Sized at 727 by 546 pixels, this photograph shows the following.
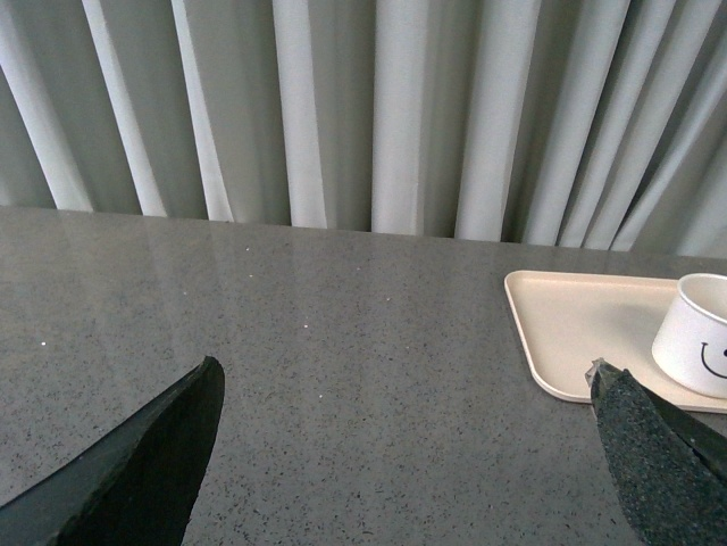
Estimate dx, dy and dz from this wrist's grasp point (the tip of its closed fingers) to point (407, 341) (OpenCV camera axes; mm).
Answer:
(38, 44, 379)

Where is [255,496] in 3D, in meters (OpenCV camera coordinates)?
(-0.078, 0.157, 0.327)

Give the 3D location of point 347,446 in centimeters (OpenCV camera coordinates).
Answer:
(-1.3, 13.5, 36.6)

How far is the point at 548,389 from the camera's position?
0.416 metres

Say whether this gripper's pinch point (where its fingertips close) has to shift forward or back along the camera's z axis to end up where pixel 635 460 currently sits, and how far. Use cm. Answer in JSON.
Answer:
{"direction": "back", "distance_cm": 1.7}

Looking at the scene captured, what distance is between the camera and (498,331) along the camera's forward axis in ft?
1.639

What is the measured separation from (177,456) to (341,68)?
2.005ft

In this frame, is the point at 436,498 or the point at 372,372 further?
the point at 372,372

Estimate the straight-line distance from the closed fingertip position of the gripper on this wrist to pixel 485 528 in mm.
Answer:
268

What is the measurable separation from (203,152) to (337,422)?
0.455 m

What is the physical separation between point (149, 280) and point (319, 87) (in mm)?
334

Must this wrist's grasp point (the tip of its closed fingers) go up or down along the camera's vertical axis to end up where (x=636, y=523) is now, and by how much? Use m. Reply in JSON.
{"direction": "down", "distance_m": 0.025}

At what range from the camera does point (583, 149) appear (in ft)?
2.004

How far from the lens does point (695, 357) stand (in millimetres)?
404

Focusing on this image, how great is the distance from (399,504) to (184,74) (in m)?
0.561

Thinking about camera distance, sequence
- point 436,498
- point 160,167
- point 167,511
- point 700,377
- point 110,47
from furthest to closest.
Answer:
point 160,167 > point 110,47 > point 700,377 > point 436,498 > point 167,511

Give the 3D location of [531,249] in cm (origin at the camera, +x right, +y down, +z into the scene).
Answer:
(25.0, -4.4, 67.1)

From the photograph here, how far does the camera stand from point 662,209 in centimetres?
65.3

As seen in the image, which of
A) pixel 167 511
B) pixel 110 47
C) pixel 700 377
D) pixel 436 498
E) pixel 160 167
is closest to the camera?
pixel 167 511

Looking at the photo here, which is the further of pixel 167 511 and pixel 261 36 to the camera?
pixel 261 36

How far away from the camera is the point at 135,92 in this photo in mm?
619

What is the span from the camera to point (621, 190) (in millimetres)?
626

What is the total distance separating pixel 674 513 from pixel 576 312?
1.645 feet

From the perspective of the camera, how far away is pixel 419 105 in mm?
592

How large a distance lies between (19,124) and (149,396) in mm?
570

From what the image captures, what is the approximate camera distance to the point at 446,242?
0.685 meters

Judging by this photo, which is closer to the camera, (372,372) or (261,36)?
(372,372)
